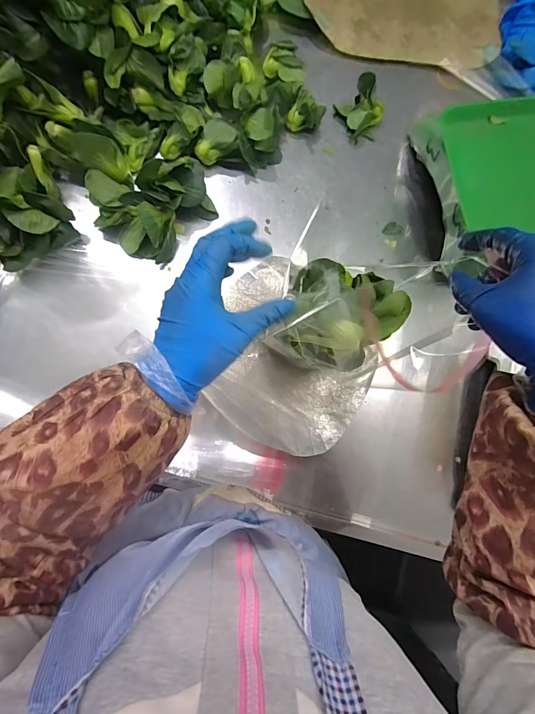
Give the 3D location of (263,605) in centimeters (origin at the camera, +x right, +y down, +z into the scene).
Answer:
(-0.2, 16.3, 22.7)

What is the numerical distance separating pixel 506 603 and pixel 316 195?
0.548 metres

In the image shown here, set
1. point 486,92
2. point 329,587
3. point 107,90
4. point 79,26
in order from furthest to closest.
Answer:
point 486,92 → point 107,90 → point 79,26 → point 329,587

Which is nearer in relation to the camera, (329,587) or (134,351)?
(134,351)

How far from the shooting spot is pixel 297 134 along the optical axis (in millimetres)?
571

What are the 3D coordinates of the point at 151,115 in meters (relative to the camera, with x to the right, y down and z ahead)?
(-0.174, -0.363, 0.521)

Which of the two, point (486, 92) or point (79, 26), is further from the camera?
point (486, 92)

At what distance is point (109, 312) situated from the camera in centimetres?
48.7

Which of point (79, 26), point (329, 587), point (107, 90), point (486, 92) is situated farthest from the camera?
point (486, 92)

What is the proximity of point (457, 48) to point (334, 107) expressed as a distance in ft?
0.913

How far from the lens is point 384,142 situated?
590 millimetres

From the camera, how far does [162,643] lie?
0.616 ft

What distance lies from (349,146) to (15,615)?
27.64 inches

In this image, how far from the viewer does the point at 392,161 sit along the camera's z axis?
595 millimetres

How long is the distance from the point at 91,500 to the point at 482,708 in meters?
0.297

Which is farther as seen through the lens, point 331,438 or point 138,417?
point 331,438

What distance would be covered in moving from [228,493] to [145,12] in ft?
2.136

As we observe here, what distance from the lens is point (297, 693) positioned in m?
0.179

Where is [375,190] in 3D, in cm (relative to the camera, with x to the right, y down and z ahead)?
(18.0, -27.7, 57.8)

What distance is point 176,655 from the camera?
0.603ft

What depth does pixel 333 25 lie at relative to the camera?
1.951ft

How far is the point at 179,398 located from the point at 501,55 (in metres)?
0.829

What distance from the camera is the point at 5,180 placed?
0.458 m
